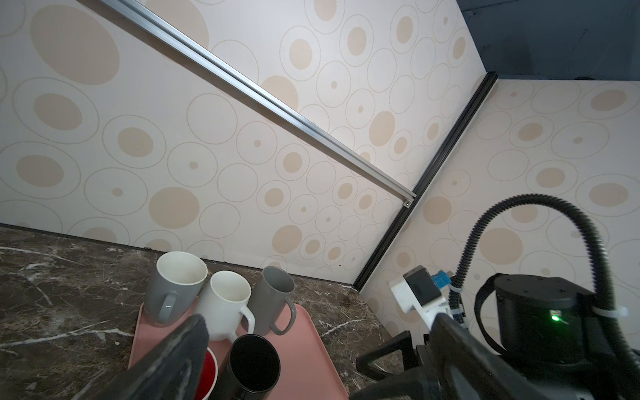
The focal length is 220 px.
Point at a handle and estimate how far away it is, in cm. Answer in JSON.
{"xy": [170, 297], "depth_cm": 33.8}
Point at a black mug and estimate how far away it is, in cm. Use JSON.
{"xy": [250, 370], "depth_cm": 36.1}
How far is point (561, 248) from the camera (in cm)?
58.1
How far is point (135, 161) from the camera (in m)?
0.48
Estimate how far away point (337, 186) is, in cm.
74.7
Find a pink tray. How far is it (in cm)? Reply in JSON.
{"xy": [310, 379], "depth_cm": 45.5}
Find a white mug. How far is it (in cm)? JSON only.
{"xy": [221, 304], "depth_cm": 39.5}
